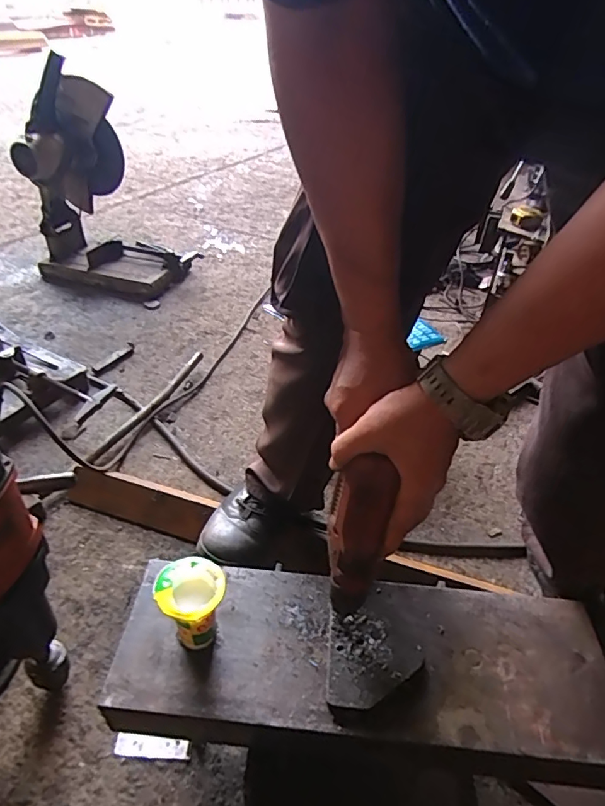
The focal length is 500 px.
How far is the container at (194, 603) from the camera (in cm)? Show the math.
Endpoints: (191, 556), (191, 650)
True span ≈ 10.4 cm
Span in pixels = 650 − 556 = 94 px
Depth = focal length × true span / span in pixels = 500 × 10.4 / 94 = 55.3 cm
